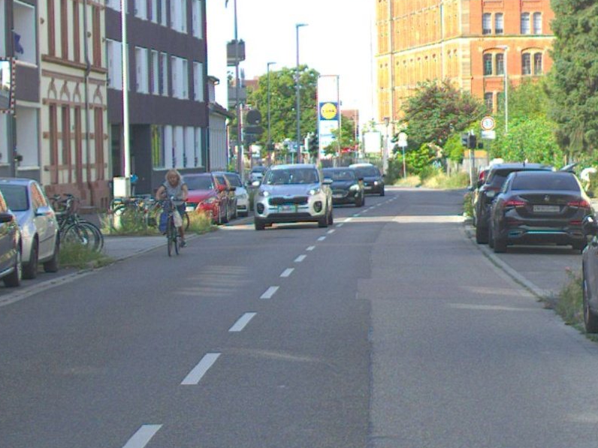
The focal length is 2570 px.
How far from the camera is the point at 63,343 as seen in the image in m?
23.0

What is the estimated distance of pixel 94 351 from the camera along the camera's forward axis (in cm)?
2173

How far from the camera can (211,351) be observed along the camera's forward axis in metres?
21.3

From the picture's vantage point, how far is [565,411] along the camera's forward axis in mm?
16099

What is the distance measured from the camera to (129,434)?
15.0m

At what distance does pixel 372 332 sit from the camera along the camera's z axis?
23.4 metres

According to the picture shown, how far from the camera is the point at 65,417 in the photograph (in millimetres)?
16106

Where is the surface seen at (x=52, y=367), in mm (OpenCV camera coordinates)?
(-1904, 1104, 20064)

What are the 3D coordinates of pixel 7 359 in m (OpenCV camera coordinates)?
(-2.39, 1.11, 21.31)

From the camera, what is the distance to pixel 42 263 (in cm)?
3525

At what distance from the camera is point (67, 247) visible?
38849 mm
